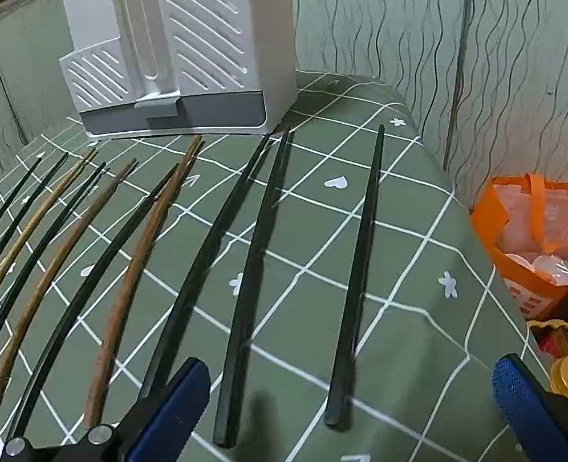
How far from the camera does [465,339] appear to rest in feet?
0.486

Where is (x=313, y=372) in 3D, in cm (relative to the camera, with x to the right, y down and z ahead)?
(1.1, 6.0, 14.1)

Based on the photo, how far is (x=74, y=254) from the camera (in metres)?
0.225

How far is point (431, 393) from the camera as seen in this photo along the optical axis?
5.13 inches

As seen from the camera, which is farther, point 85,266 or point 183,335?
point 85,266

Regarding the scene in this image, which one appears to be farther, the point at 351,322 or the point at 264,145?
the point at 264,145

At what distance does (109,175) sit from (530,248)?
0.584 m

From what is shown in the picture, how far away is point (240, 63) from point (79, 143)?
248mm

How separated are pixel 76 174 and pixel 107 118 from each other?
70mm

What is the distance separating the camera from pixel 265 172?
0.256 m

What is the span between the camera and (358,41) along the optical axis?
619 mm

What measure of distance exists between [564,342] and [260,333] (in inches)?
14.33

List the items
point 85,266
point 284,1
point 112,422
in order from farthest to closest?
1. point 284,1
2. point 85,266
3. point 112,422

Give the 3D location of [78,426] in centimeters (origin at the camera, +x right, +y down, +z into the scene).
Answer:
(-11.2, 9.3, 13.7)

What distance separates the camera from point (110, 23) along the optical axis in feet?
0.849

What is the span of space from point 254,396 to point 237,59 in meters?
0.235

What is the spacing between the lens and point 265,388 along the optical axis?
14.1 cm

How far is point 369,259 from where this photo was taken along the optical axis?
18.1 cm

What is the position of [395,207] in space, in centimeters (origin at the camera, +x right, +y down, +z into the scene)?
(6.8, -1.5, 20.8)

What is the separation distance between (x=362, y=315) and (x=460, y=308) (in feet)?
0.171

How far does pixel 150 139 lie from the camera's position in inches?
13.10

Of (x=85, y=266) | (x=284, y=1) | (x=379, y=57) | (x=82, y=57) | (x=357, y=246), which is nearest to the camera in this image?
(x=357, y=246)
